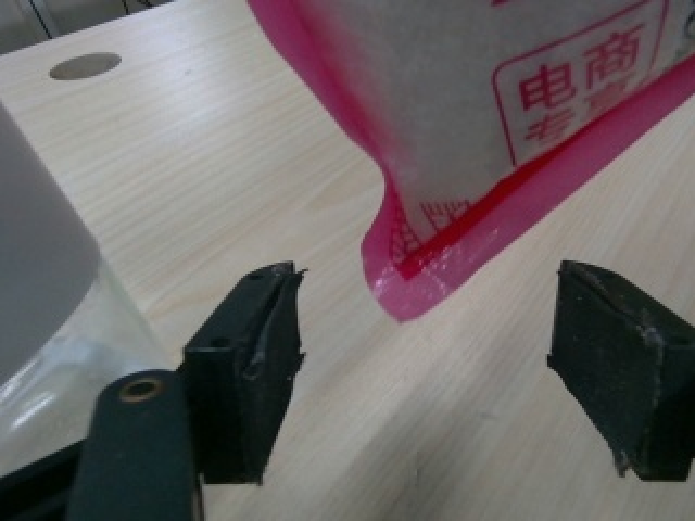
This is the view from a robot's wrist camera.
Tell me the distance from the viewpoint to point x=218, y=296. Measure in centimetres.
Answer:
18.2 cm.
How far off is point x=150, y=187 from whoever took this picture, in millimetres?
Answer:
239 mm.
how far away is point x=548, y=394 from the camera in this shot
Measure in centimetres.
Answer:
13.9 cm.
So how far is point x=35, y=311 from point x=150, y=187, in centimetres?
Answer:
17.0 cm.
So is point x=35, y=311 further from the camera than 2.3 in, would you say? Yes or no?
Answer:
Yes.
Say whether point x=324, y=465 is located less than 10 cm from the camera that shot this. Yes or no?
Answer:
No.
